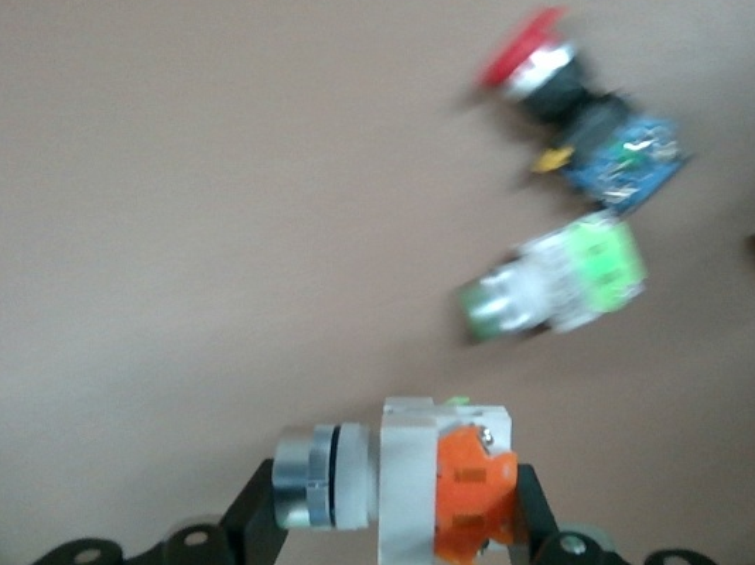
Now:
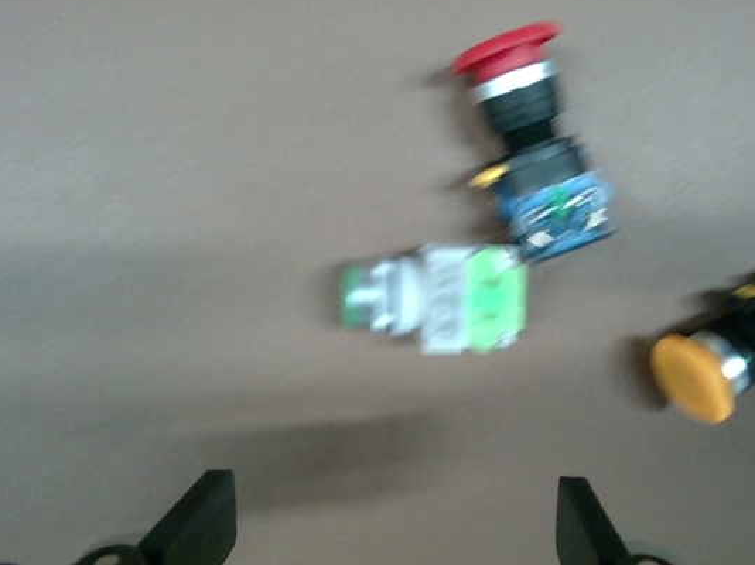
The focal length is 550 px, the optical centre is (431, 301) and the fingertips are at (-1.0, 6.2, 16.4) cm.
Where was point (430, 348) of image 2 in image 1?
[567, 326]
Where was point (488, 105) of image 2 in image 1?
[529, 101]
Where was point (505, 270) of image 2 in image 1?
[606, 233]
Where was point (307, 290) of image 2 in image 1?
[439, 323]
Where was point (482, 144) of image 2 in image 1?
[536, 134]
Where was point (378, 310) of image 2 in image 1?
[507, 315]
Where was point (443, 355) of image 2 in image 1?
[581, 326]
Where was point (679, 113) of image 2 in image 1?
[703, 21]
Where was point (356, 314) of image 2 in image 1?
[489, 326]
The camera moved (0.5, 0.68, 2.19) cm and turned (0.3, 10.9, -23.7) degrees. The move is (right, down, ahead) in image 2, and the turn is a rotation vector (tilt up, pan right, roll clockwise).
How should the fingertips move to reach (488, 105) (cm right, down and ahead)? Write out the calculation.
Same point in image 1: (529, 101)
Lens distortion: small
With the camera's turn undone = (529, 101) rotated by (-0.3, -10.9, 23.7) degrees = (495, 143)
Shift in y = 143 − 105 = 38 px
Pixels from centre = 143 − 301 = -158 px
Depth = (focal length × move down − pixels from centre × move ahead) / shift = (550 × 0.68 − (-158) × 2.19) / 38 = (374 − (-346.02)) / 38 = 720.02 / 38 = 18.9 cm
Right of the camera = (x − centre x) × depth / focal length = (488 − 431) × 18.9 / 550 = 2.0 cm
Down from the camera = (y − centre y) × depth / focal length = (105 − 301) × 18.9 / 550 = -6.7 cm
Offset = (right, down, depth) − fingertips = (2.0, -6.7, 18.9) − (-1.0, 6.2, 16.4) = (3.0, -12.9, 2.5) cm
Between the fingers? no
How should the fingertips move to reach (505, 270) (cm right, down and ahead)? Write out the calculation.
Same point in image 1: (606, 233)
Lens distortion: small
With the camera's turn undone = (606, 233) rotated by (-0.3, -10.9, 23.7) degrees = (510, 291)
Shift in y = 291 − 270 = 21 px
Pixels from centre = 291 − 301 = -10 px
Depth = (focal length × move down − pixels from centre × move ahead) / shift = (550 × 0.68 − (-10) × 2.19) / 21 = (374 − (-21.9)) / 21 = 395.9 / 21 = 18.9 cm
Right of the camera = (x − centre x) × depth / focal length = (505 − 431) × 18.9 / 550 = 2.5 cm
Down from the camera = (y − centre y) × depth / focal length = (270 − 301) × 18.9 / 550 = -1.1 cm
Offset = (right, down, depth) − fingertips = (2.5, -1.1, 18.9) − (-1.0, 6.2, 16.4) = (3.5, -7.3, 2.5) cm
Between the fingers? no
